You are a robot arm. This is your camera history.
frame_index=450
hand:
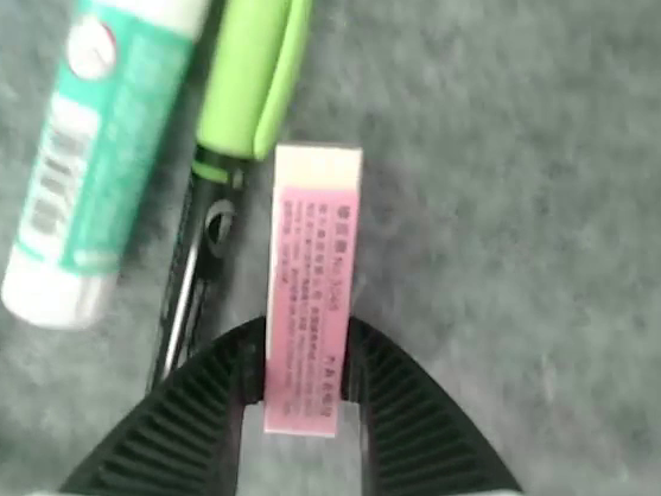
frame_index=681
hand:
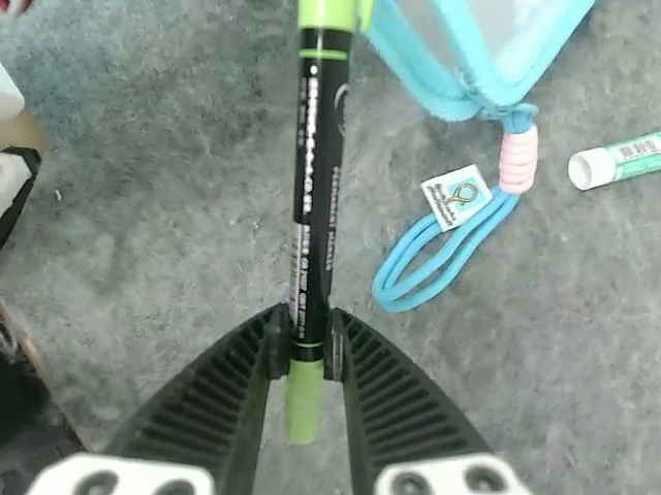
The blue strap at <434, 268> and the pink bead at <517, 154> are 2.8 in apart.
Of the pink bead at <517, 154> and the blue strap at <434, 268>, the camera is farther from the blue strap.
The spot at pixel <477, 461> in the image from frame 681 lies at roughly 3.1 in from the camera.
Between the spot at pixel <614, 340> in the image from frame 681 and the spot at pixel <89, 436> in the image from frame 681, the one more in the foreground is the spot at pixel <89, 436> in the image from frame 681.
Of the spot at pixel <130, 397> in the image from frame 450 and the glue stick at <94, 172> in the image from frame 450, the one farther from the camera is the spot at pixel <130, 397> in the image from frame 450.
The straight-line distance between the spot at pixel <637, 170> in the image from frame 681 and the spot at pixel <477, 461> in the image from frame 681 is 8.6 in.
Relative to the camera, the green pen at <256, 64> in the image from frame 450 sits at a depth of 3.8 in.
